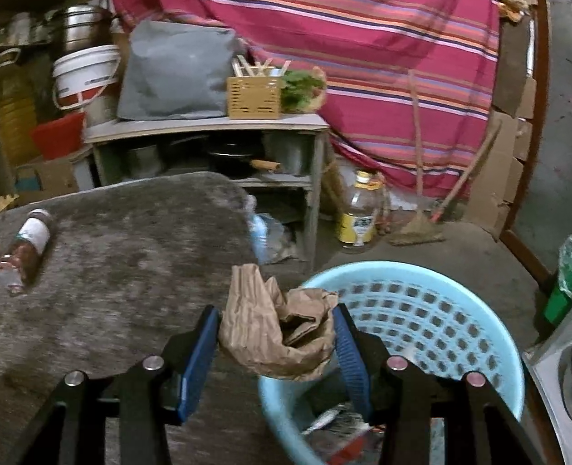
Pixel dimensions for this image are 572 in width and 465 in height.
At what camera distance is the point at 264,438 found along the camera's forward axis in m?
0.148

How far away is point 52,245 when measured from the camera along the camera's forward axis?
0.320 metres

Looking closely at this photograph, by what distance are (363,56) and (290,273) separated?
3.141 ft

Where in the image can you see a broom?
[420, 218]

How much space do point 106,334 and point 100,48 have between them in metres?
1.079

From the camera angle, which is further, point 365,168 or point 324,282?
point 365,168

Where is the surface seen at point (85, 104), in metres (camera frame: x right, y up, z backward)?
(-0.752, 0.494, -0.775)

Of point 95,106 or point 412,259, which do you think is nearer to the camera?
point 95,106

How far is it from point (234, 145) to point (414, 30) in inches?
38.22

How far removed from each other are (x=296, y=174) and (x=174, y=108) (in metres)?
0.460

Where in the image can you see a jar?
[26,247]

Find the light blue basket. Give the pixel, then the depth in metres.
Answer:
(432, 315), 0.297 metres

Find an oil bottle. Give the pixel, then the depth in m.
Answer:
(359, 216), 1.085 m

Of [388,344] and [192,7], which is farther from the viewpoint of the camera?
[192,7]

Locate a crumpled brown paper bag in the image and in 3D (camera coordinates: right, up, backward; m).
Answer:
(277, 329), at (-0.003, -0.036, -0.099)

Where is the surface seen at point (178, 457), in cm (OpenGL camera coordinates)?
(-6.9, -14.8, -13.0)

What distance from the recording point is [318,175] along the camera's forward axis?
0.842 m

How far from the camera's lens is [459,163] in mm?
1262

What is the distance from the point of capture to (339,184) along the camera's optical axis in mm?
1155

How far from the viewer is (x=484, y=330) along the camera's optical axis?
0.772 ft

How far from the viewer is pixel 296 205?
1.037m

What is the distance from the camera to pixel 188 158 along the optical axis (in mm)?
976
